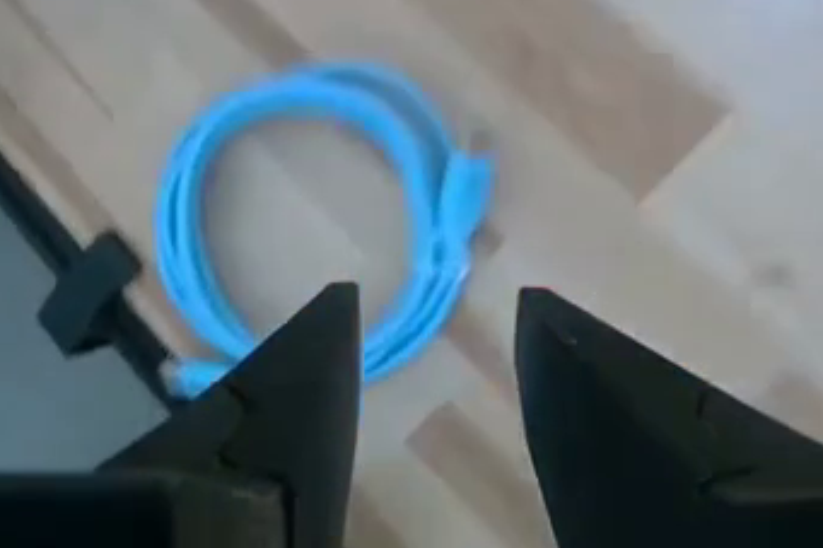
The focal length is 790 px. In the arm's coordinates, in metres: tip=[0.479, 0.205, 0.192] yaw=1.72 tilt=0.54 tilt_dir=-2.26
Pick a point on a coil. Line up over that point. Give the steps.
Coil: pixel (312, 237)
Where the gripper would land: (591, 248)
Error right in the image: about -0.114 m
Error up in the image: about 0.003 m
Image right, in the arm's axes = (cos(yaw), sin(yaw)) = (cos(1.72), sin(1.72)) = (-0.149, 0.989)
Image up, in the arm's axes = (-sin(yaw), cos(yaw)) = (-0.989, -0.149)
Move = error right * image right + error up * image up = -0.114 * (-0.149, 0.989) + 0.003 * (-0.989, -0.149) = (0.014, -0.113) m
Target = tip + move = (0.479, 0.205) + (0.014, -0.113) = (0.493, 0.092) m
Length of the move = sqrt(0.014^2 + (-0.113)^2) = 0.114 m
Lined up to begin with (within 0.02 m)? 0.114 >= 0.02, so no
